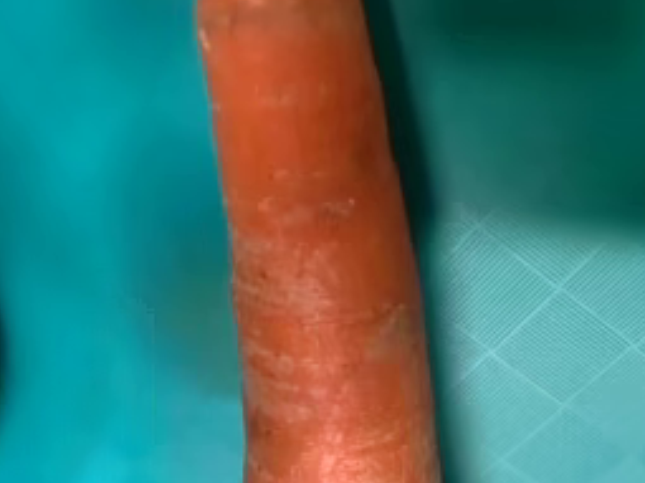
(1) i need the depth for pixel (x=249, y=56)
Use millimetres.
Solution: Close to 75 mm.
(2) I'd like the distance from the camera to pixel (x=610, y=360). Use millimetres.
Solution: Pixel (x=610, y=360) sits about 97 mm away.
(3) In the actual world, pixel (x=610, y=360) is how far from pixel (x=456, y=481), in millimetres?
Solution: Best guess: 29 mm.
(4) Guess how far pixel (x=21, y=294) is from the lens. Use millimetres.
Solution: Approximately 114 mm.
